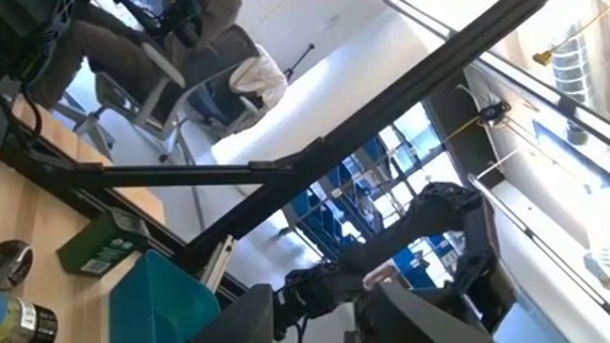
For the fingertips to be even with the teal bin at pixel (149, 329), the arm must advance 301 mm.
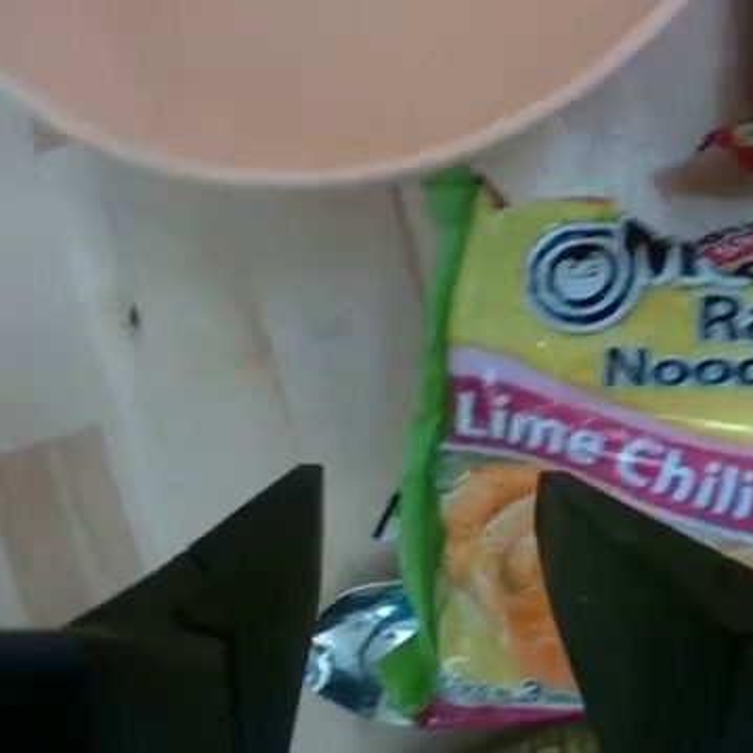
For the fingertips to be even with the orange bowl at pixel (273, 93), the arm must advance 75 mm.
